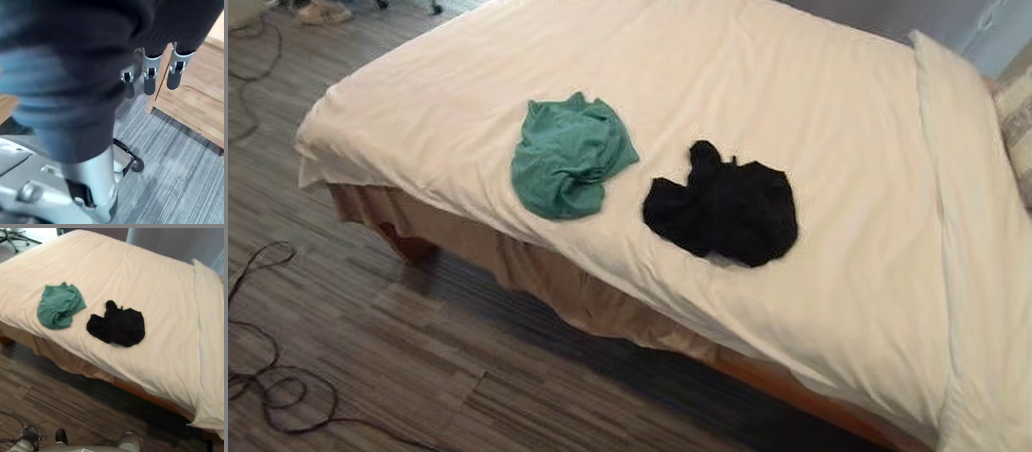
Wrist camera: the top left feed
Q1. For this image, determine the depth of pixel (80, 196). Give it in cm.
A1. 12.9 centimeters

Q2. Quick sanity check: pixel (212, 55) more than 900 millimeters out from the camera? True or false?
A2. false

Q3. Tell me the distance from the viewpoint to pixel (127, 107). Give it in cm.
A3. 93.7 centimeters

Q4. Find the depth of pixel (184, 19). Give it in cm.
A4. 7.1 centimeters

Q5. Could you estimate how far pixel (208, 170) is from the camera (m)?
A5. 0.721 meters

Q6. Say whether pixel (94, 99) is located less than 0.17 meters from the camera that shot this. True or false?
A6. true

